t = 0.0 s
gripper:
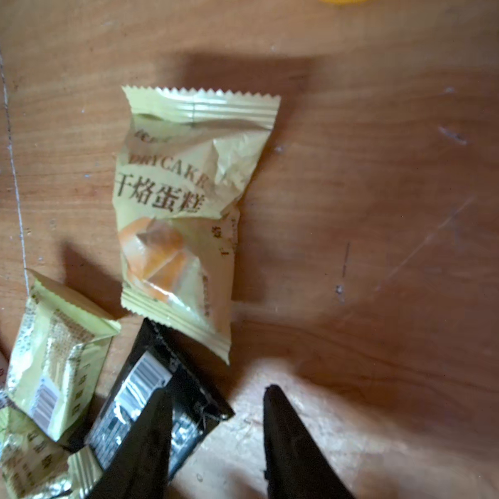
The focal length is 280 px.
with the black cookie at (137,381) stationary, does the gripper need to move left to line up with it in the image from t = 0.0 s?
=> yes
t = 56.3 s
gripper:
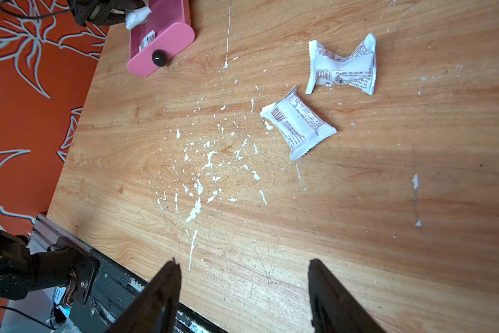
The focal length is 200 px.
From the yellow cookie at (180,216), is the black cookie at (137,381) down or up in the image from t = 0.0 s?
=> down
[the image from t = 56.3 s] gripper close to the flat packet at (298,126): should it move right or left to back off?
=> left
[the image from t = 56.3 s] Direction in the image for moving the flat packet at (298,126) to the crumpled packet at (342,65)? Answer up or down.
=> up
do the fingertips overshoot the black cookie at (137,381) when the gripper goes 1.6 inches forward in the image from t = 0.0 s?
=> yes
